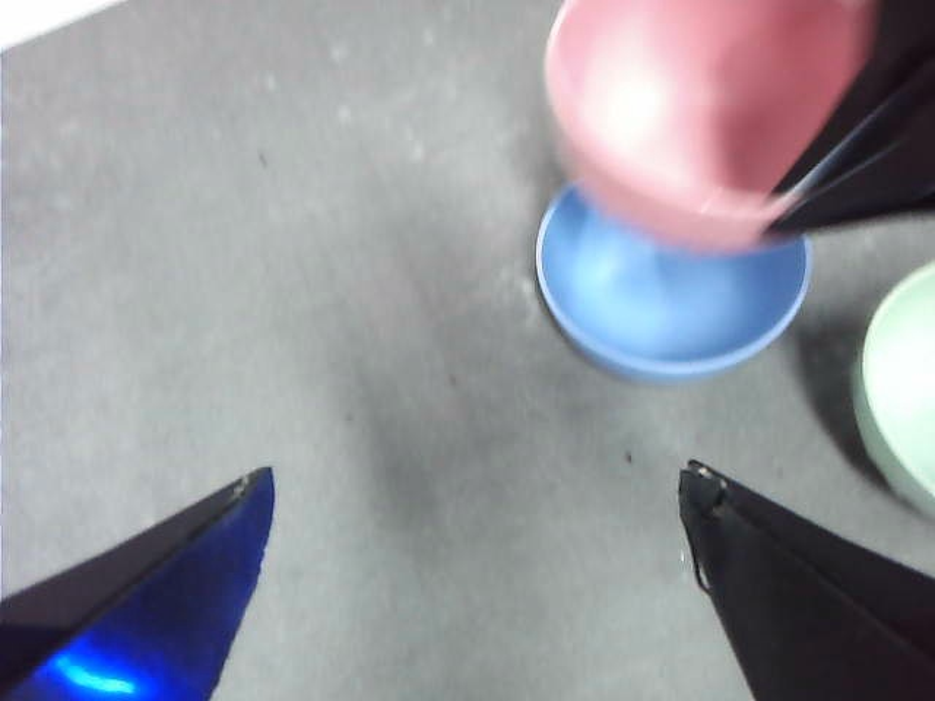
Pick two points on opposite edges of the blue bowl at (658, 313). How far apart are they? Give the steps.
Actual size: about 13.8 cm
Edge pixels: (538, 268), (787, 323)
Size in pixels = sqrt((787 - 538)^2 + (323 - 268)^2) = 255 px
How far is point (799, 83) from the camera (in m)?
0.270
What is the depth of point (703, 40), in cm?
28.8
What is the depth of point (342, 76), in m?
0.594
